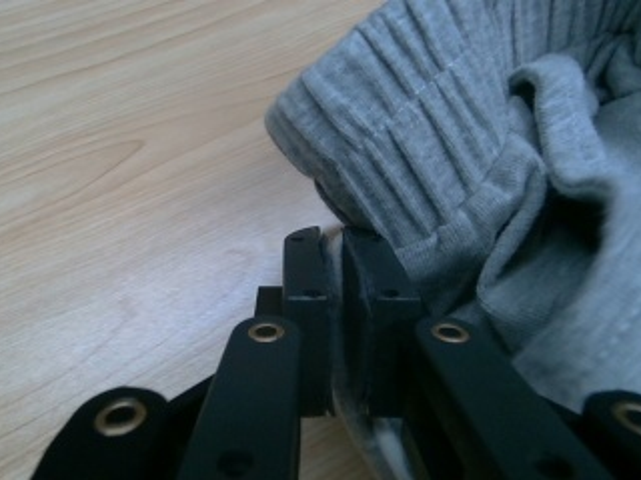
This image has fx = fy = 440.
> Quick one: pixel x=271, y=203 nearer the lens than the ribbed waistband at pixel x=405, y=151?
No.
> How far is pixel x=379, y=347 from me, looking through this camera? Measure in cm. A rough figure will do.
8 cm.
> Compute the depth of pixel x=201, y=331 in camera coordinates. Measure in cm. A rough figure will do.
14 cm.
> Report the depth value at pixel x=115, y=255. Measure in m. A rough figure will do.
0.15 m.
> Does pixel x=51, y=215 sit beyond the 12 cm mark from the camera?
Yes.
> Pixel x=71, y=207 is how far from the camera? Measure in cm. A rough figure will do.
15 cm.
